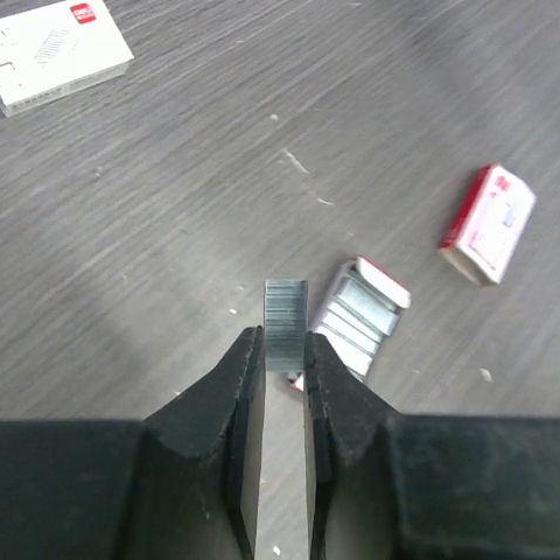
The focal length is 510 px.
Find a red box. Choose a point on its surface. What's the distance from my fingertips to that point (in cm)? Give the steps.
Where the fingertips would meet: at (281, 343), depth ≈ 14.9 cm
Red box: at (495, 212), depth ≈ 29.9 cm
Ahead = object depth − fingertip depth = 29.9 − 14.9 = 15.0 cm
Right of the fingertips ≈ 12.4 cm
Down from the fingertips ≈ -6.0 cm
Total distance = √(ahead² + right² + down²) = √(15.0² + 12.4² + (-6.0)²) = 20.4 cm
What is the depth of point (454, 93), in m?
0.321
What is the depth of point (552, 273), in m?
0.341
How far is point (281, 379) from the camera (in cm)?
24.3
